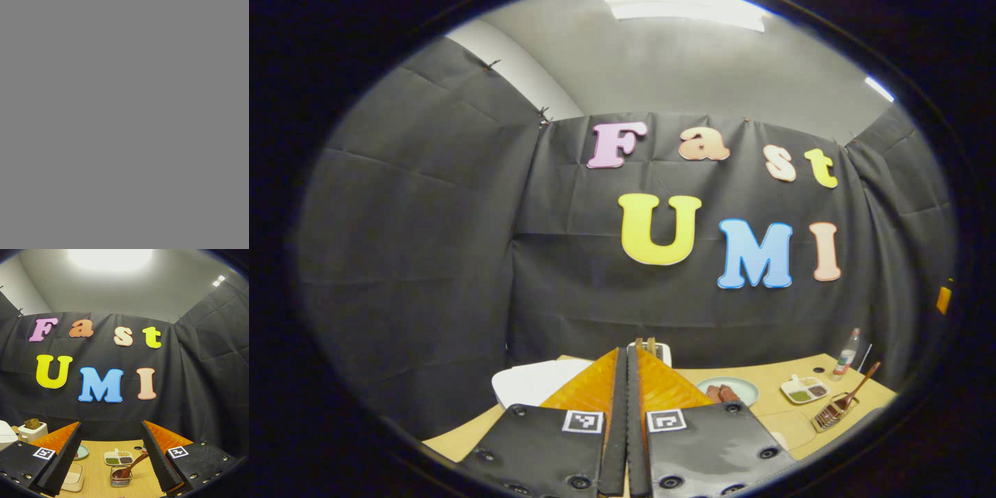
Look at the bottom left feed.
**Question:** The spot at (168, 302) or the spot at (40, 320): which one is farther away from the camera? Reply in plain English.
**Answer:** The spot at (168, 302), it's more distant.

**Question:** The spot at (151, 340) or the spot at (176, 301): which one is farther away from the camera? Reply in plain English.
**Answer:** The spot at (176, 301), it's more distant.

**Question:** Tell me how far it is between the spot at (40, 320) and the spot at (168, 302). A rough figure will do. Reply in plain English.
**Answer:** It's about 2366 mm.

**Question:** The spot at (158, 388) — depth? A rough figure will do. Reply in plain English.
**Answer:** About 986 mm from the camera.

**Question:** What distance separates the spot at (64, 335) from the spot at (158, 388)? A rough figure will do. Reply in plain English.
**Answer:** I'd say 998 mm.

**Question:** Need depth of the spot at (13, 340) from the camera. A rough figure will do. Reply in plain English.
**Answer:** The camera is 714 mm from the spot at (13, 340).

